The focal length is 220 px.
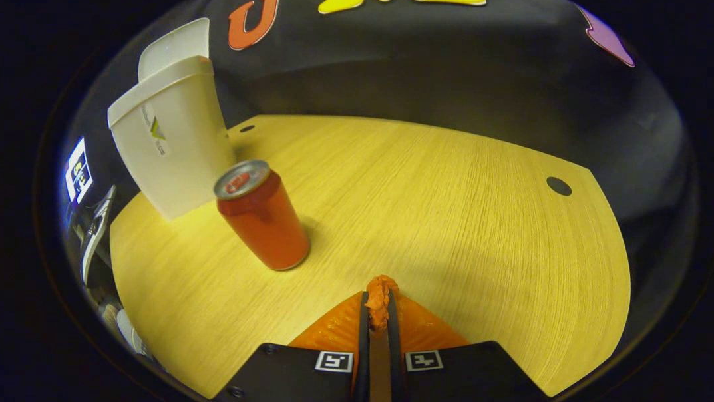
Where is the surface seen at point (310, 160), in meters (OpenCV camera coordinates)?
(-0.084, -0.082, 0.371)

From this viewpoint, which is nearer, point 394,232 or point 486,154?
point 394,232

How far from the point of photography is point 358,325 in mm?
94

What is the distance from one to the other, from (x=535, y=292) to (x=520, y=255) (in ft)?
0.176

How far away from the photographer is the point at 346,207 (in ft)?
0.880

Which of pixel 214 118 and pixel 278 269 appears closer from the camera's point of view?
pixel 278 269

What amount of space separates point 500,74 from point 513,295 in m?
0.402

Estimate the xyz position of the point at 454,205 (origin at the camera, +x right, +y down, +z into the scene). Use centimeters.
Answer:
(12.2, 0.7, 24.7)

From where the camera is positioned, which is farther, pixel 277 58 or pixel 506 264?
pixel 277 58

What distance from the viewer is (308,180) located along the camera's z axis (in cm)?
32.4

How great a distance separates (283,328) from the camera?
15.6 centimetres

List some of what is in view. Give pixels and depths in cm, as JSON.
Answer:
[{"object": "orange crumpled paper", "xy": [379, 295], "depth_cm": 12.5}, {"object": "red pop can", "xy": [261, 216], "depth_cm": 15.7}, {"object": "wooden table", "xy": [430, 199], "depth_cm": 26.2}]

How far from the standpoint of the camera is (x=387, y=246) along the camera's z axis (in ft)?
0.707

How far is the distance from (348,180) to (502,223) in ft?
0.727

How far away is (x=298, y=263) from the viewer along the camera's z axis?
8.35 inches

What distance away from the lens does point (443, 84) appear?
1.104 ft

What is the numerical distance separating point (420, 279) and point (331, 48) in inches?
20.75

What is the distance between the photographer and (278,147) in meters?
0.437
